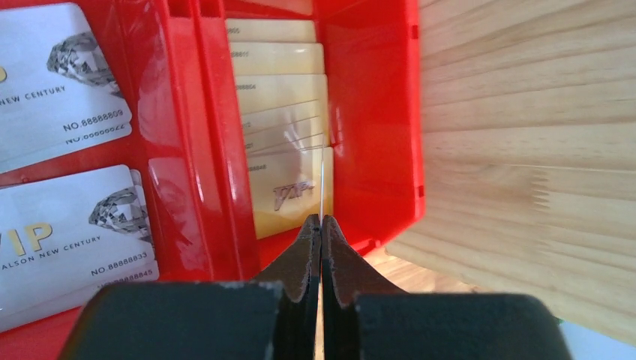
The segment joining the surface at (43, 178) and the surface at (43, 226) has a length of 2 centimeters.
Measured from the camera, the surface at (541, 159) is 16 centimeters away.
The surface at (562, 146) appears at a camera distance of 15 centimeters.
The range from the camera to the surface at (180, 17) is 10 centimeters.
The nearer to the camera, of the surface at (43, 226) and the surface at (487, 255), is the surface at (43, 226).
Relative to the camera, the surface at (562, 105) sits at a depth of 14 centimeters.
